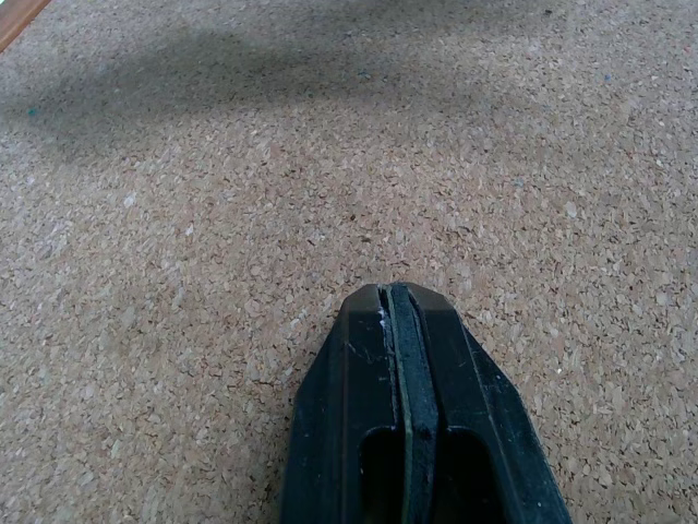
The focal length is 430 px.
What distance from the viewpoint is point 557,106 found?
13.1 cm

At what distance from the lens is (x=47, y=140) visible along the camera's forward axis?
5.66 inches

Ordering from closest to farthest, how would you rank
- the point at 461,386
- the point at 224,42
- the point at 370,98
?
the point at 461,386
the point at 370,98
the point at 224,42

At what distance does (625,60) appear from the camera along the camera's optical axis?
5.43 inches

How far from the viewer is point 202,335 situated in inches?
4.17

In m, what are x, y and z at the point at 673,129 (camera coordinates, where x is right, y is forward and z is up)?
(0.094, 0.124, 0.039)

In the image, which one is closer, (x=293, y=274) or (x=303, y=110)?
(x=293, y=274)

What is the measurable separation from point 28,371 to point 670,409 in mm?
148

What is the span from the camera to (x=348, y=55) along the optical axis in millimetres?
150

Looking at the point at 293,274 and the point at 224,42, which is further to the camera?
the point at 224,42

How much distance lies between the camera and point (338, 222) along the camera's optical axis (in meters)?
0.118

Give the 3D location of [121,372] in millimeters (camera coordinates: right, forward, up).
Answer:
(-55, 103, -26)

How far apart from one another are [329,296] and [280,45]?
102 millimetres

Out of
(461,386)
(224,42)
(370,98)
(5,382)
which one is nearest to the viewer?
(461,386)

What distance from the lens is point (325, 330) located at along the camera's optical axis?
104 mm

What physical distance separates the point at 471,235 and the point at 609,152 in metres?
0.050

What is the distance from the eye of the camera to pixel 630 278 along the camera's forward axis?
0.104 m

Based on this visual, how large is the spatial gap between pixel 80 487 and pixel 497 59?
0.549 ft

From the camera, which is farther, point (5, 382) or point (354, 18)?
point (354, 18)

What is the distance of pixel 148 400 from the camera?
0.326 ft

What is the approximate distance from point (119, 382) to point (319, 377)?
5.9 centimetres

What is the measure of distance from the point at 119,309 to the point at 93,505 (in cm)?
4.5

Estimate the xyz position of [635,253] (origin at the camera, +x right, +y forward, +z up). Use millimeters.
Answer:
(72, 107, 2)
